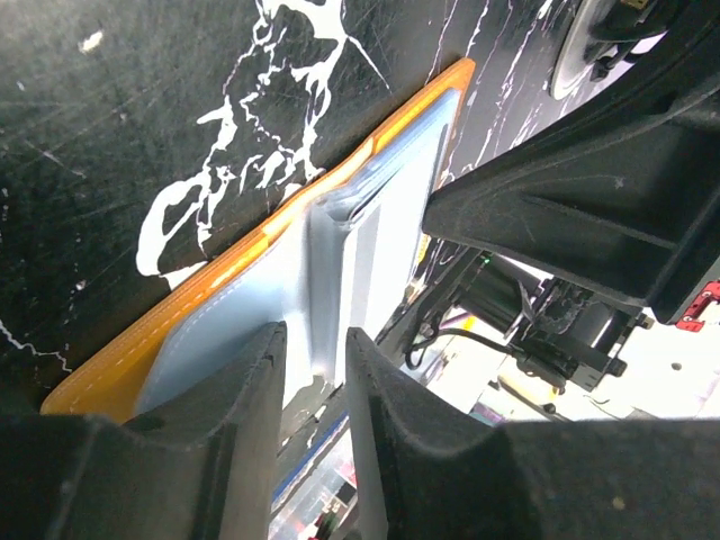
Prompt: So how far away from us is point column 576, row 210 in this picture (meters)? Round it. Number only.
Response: 0.17

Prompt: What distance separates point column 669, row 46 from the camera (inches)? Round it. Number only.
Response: 6

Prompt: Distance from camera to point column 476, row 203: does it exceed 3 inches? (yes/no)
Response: yes

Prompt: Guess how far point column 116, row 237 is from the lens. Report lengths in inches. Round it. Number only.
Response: 3

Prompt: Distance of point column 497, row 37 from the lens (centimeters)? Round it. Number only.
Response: 18

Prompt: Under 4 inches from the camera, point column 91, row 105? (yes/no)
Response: yes

